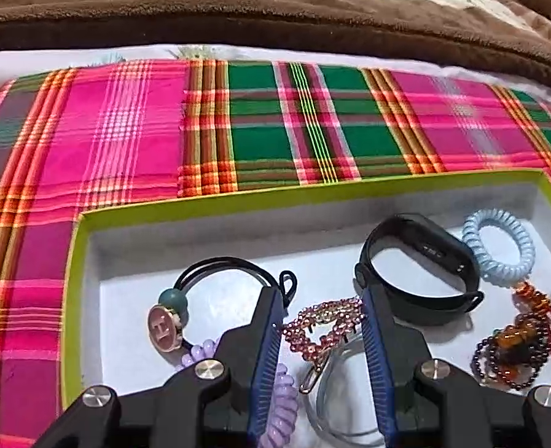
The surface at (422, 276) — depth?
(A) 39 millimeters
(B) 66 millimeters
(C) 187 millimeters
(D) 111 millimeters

C

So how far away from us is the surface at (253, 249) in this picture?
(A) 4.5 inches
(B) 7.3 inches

B

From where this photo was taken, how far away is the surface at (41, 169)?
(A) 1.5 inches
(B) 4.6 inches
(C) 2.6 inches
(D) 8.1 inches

D

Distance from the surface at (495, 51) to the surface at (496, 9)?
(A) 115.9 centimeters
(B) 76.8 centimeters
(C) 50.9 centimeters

C

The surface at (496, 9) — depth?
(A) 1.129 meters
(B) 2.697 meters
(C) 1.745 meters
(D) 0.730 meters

D

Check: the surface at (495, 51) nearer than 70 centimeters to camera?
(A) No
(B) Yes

B

